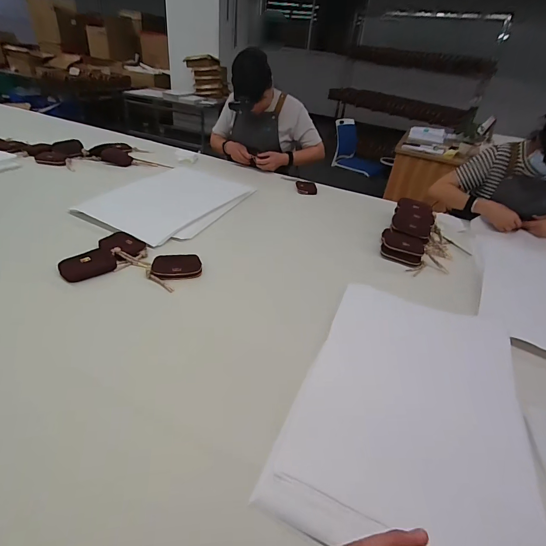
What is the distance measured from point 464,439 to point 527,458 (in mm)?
86

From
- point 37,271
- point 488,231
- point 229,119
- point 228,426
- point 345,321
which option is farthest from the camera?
point 229,119

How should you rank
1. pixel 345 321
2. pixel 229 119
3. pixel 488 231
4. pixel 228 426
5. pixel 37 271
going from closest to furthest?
pixel 228 426 → pixel 345 321 → pixel 37 271 → pixel 488 231 → pixel 229 119

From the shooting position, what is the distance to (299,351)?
701 millimetres

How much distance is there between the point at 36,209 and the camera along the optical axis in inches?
44.49

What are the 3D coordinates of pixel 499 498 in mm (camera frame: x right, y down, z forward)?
(318, 316, 462)

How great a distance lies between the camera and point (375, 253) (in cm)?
98.9

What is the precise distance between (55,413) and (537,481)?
0.741 m

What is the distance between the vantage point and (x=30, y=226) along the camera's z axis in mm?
1098

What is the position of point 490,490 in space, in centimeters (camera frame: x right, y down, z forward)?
(31.2, 31.2, 47.2)

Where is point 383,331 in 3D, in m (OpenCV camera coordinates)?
(0.229, 0.121, 0.680)

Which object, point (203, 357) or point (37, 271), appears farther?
point (37, 271)

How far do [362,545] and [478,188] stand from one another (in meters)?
1.420

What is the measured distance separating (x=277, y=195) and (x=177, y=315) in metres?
0.744

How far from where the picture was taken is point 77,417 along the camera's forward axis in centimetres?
53.5

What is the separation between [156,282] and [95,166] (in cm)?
84.5

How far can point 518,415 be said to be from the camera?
562 mm

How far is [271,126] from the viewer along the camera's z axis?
1.513 m

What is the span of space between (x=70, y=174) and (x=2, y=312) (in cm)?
55.8

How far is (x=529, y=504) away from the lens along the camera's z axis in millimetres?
450

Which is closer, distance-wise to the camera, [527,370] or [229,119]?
[527,370]

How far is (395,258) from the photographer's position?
95.7 cm
